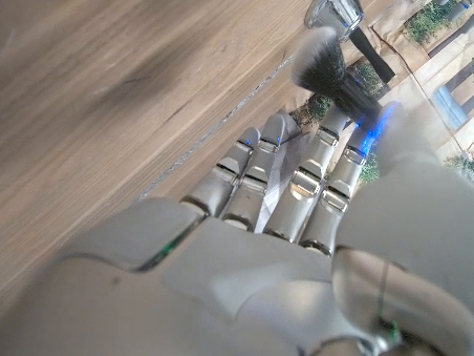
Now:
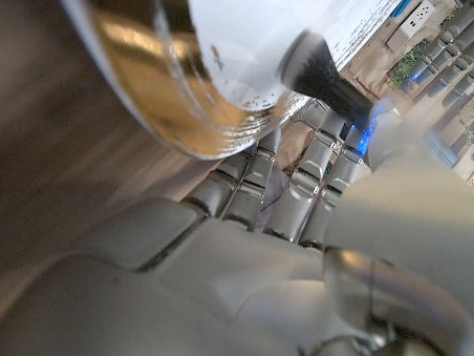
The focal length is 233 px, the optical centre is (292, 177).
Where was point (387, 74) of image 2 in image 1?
[404, 24]
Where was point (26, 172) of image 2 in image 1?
out of view
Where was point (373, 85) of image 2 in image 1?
[389, 35]
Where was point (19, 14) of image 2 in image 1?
out of view
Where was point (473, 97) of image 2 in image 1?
out of view
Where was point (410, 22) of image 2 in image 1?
out of view
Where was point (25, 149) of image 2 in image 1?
out of view
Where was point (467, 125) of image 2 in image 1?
out of view
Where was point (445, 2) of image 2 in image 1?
out of view
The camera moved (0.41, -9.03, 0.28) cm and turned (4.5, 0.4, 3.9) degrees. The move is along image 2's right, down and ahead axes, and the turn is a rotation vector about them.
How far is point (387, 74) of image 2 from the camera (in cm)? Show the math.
Match in image 1: (404, 24)
Lens distortion: small, but non-square pixels can throw off triangulation
Depth ~ 73.9 cm
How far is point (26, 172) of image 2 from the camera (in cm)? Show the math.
Match in image 1: out of view, so can't triangulate
Depth ~ 5.4 cm
